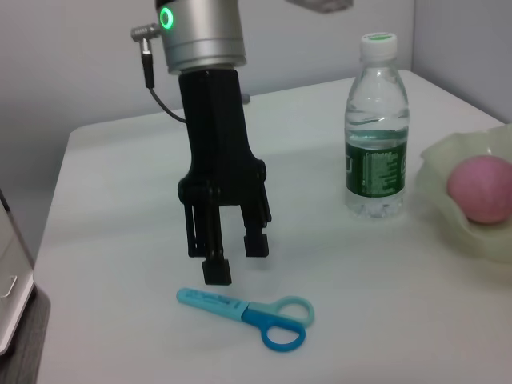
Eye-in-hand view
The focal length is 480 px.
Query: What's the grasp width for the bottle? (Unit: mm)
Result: 59 mm.
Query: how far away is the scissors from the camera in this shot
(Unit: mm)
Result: 407 mm.
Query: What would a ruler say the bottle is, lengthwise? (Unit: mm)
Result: 180 mm.
